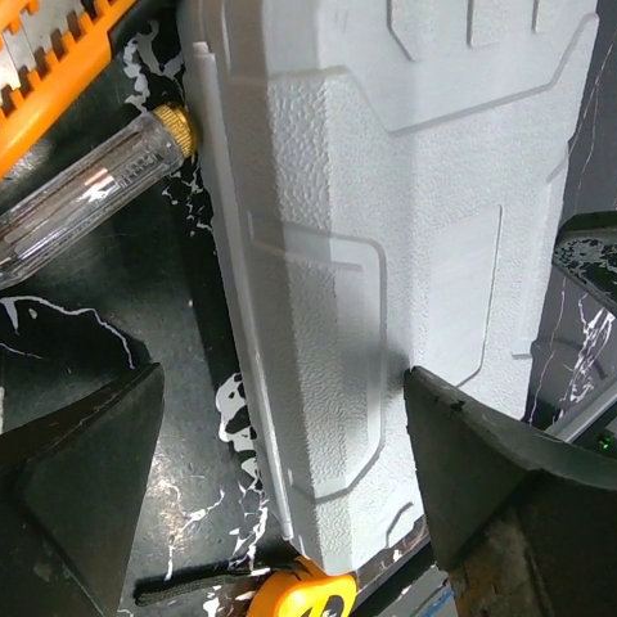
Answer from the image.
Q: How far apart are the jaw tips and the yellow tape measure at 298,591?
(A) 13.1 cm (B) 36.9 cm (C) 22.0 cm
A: A
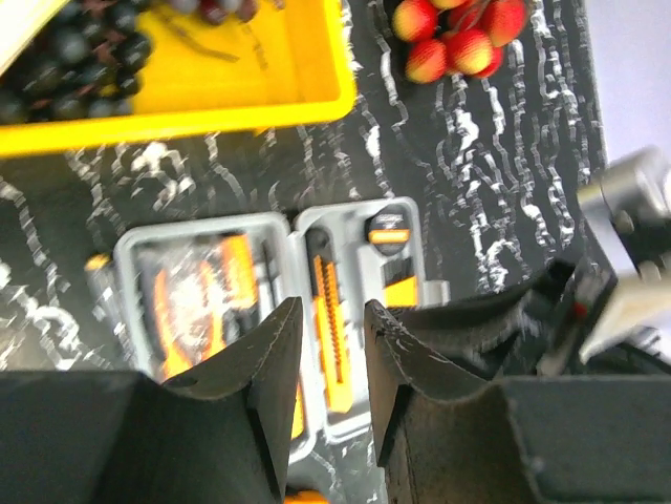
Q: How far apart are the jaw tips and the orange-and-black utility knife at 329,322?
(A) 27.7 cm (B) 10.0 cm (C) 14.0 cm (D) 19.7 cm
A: D
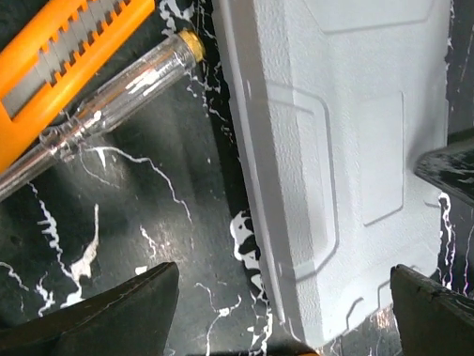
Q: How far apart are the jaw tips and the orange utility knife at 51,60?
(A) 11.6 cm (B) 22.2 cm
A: A
